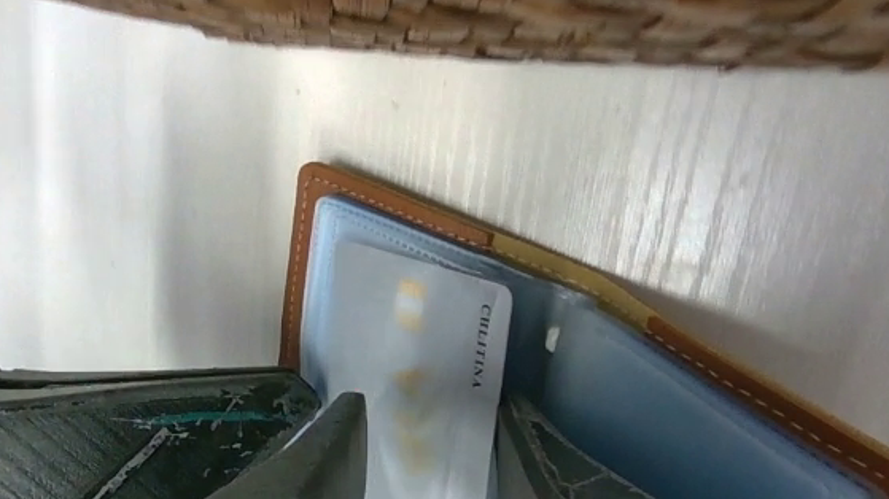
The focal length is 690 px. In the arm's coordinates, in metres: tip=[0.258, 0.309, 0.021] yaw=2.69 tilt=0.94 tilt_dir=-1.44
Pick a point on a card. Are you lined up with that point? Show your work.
Card: pixel (403, 340)
Spot straight below the gripper: (442, 399)
Error right in the image ≈ -0.011 m
Error up in the image ≈ 0.013 m
Image right, in the arm's axes = (cos(yaw), sin(yaw)) = (cos(2.69), sin(2.69)) = (-0.900, 0.436)
Image up, in the arm's axes = (-sin(yaw), cos(yaw)) = (-0.436, -0.900)
Move = error right × image right + error up × image up = -0.011 × (-0.900, 0.436) + 0.013 × (-0.436, -0.900) = (0.004, -0.016) m
Target = tip + move = (0.258, 0.309) + (0.004, -0.016) = (0.262, 0.293) m
Distance to move = √(0.004² + (-0.016)²) = 0.016 m
Lined up (within 0.02 m)? 0.016 < 0.02, so yes
